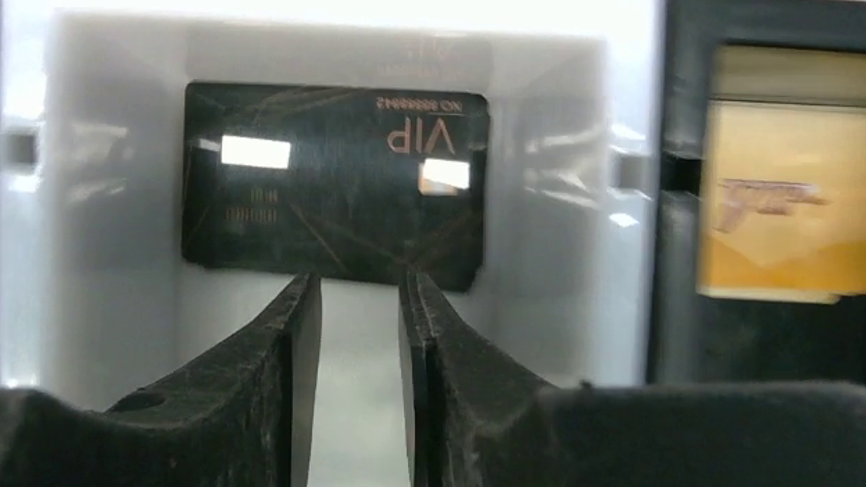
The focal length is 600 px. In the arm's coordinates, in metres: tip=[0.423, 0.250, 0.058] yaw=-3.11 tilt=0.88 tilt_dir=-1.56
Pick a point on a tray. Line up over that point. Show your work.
Tray: pixel (25, 181)
Going straight down, the gripper lands at: (363, 271)
Error right in the picture ≈ -0.060 m
Error up in the picture ≈ 0.024 m
Picture right, in the arm's axes = (cos(yaw), sin(yaw)) = (cos(-3.11), sin(-3.11)) = (-1.000, -0.032)
Picture up, in the arm's axes = (-sin(yaw), cos(yaw)) = (0.032, -1.000)
Move = error right * picture right + error up * picture up = -0.060 * (-1.000, -0.032) + 0.024 * (0.032, -1.000) = (0.061, -0.022) m
New position = tip + move = (0.423, 0.250) + (0.061, -0.022) = (0.484, 0.228) m
Distance to move = sqrt(0.061^2 + (-0.022)^2) = 0.065 m
Lined up to begin with (within 0.02 m)? 0.065 >= 0.02, so no
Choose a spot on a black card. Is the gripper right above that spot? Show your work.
Black card: pixel (335, 183)
Going straight down, the gripper lands at: (363, 271)
Error right in the picture ≈ -0.008 m
Error up in the picture ≈ 0.027 m
Picture right, in the arm's axes = (cos(yaw), sin(yaw)) = (cos(-3.11), sin(-3.11)) = (-1.000, -0.032)
Picture up, in the arm's axes = (-sin(yaw), cos(yaw)) = (0.032, -1.000)
Move = error right * picture right + error up * picture up = -0.008 * (-1.000, -0.032) + 0.027 * (0.032, -1.000) = (0.009, -0.027) m
New position = tip + move = (0.423, 0.250) + (0.009, -0.027) = (0.432, 0.223) m
Distance to move = sqrt(0.009^2 + (-0.027)^2) = 0.028 m
Lined up (within 0.02 m)? 0.028 >= 0.02, so no
